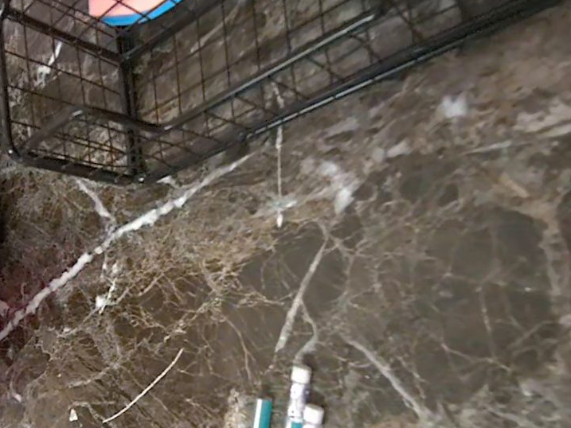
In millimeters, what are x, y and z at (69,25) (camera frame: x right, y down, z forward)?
(-124, -99, 306)

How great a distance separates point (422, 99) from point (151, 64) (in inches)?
5.21

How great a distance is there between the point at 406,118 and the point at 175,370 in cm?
13.7

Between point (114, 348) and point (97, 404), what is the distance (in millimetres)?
31

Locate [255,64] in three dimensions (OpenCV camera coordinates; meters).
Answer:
(-0.015, -0.056, 0.238)

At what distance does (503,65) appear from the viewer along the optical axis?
0.193m

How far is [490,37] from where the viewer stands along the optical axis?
196mm

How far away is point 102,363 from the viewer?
0.262 metres

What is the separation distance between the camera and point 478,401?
0.588 ft

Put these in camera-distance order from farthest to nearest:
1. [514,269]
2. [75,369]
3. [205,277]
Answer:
[75,369], [205,277], [514,269]

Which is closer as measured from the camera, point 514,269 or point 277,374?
point 514,269

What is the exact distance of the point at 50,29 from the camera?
229 millimetres

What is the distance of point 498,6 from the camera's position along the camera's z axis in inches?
7.57

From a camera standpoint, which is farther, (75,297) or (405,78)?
(75,297)

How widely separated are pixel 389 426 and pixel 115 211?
0.164m

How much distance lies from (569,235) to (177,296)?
0.149 m

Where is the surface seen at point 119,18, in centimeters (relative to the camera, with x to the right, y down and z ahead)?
(-7.9, -8.4, 25.6)

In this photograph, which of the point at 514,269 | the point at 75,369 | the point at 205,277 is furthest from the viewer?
the point at 75,369

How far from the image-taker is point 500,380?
0.177 metres

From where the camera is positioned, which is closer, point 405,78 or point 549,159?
point 549,159

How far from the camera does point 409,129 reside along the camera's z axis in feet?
0.668

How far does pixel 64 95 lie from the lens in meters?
0.302

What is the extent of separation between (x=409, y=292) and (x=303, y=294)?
1.56 inches
